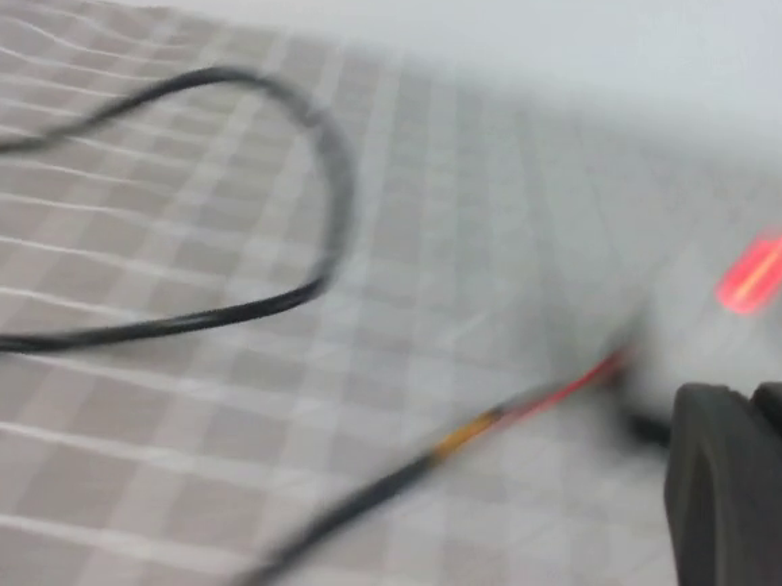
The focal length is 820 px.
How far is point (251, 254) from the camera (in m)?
0.439
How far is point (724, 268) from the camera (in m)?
0.391
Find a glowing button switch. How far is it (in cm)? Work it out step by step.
Pixel: (757, 274)
Edge pixels: (741, 256), (778, 290)
Span in pixels = sqrt((778 - 741)^2 + (290 - 256)^2) = 50 px
Physical span: about 2.1 cm
Distance = focal length * physical span / span in pixels = 820 * 2.1 / 50 = 34.4 cm
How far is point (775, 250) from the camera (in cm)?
36.3
